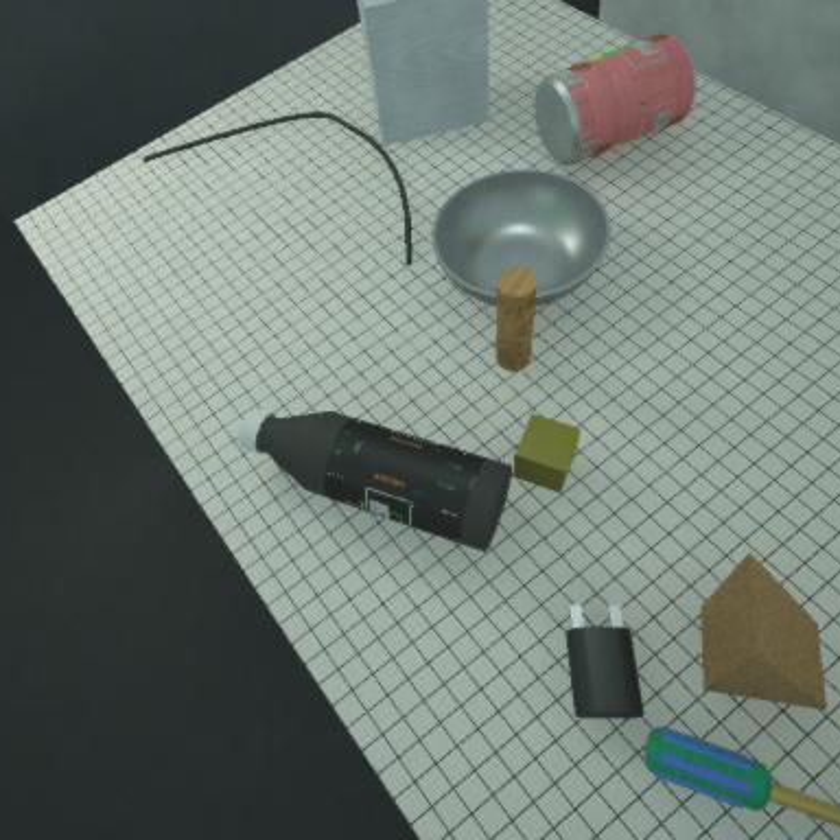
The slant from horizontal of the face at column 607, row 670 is 0°.
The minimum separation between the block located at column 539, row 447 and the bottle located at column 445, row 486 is 0.3 inches.
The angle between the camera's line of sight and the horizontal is 59°.
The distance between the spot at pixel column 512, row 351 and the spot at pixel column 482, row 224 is 5.5 inches.
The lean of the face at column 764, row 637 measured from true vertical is 35°.
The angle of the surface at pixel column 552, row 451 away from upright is 89°.
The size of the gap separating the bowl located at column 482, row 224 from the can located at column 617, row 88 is 1.6 inches.
